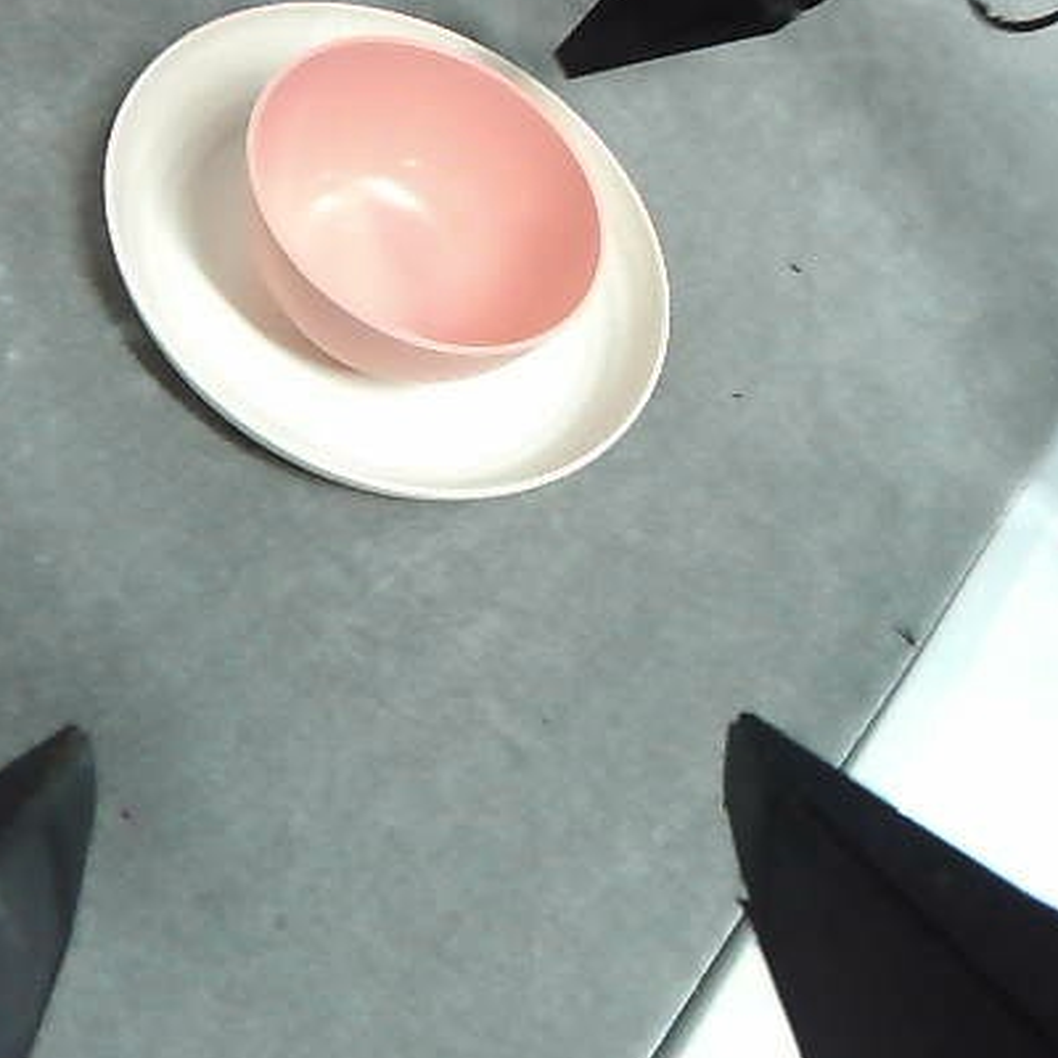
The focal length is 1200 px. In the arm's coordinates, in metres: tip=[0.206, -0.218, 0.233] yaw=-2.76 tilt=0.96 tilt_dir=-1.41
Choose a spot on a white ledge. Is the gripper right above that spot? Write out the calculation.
White ledge: pixel (1030, 704)
Going straight down, the gripper lands at: (166, 1043)
Gap right in the image: about 0.300 m
Gap up in the image: about 0.122 m
Image right, in the arm's axes = (cos(yaw), sin(yaw)) = (cos(-2.76), sin(-2.76)) = (-0.928, -0.372)
Image up, in the arm's axes = (-sin(yaw), cos(yaw)) = (0.372, -0.928)
Move = gap right * image right + gap up * image up = 0.300 * (-0.928, -0.372) + 0.122 * (0.372, -0.928) = (-0.233, -0.225) m
New position = tip + move = (0.206, -0.218) + (-0.233, -0.225) = (-0.027, -0.443) m
Length of the move = sqrt((-0.233)^2 + (-0.225)^2) = 0.324 m
Lined up (within 0.02 m)? 0.324 >= 0.02, so no
